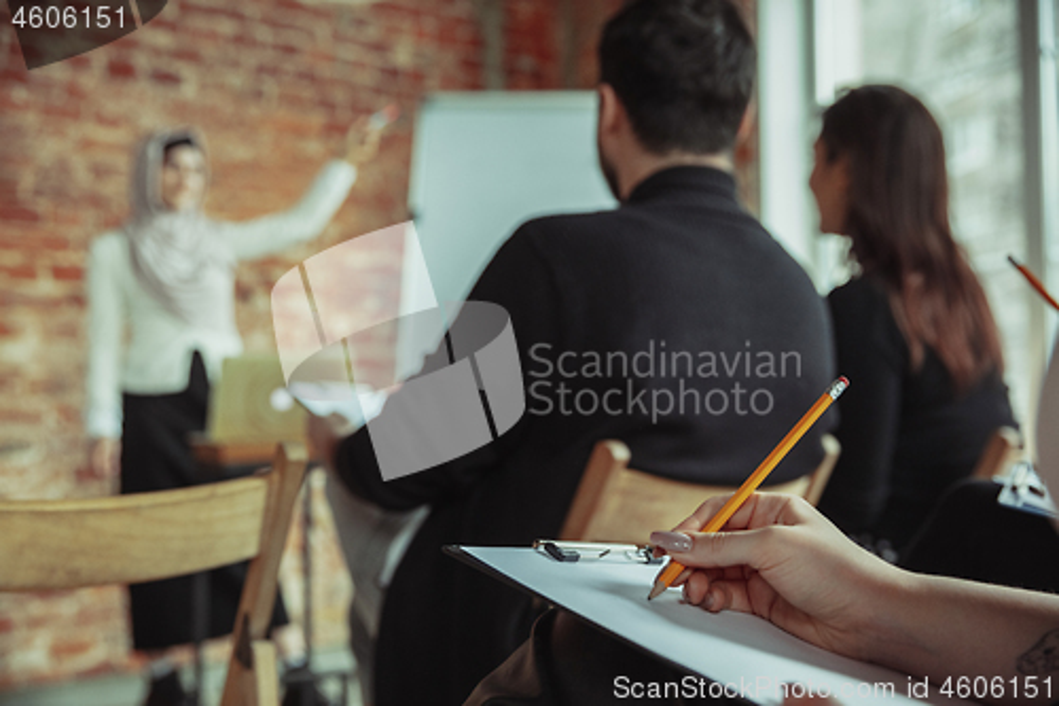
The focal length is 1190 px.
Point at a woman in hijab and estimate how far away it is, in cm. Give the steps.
Position in the image: (178, 346)
Edge pixels: (149, 702), (200, 138)
Span in pixels = sqrt((200 - 149)^2 + (702 - 138)^2) = 566 px
Real span: about 134.9 cm
Distance from the camera = focal length * real span / span in pixels = 1190 * 134.9 / 566 = 283.6 cm
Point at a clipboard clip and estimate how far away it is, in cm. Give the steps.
Position in the image: (596, 552)
Edge pixels: (534, 548), (663, 558)
Span in pixels = sqrt((663 - 534)^2 + (558 - 548)^2) = 129 px
Real span: about 8.8 cm
Distance from the camera = focal length * real span / span in pixels = 1190 * 8.8 / 129 = 81.2 cm
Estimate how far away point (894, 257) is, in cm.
176.1
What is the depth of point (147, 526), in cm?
106.0
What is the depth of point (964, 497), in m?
1.005
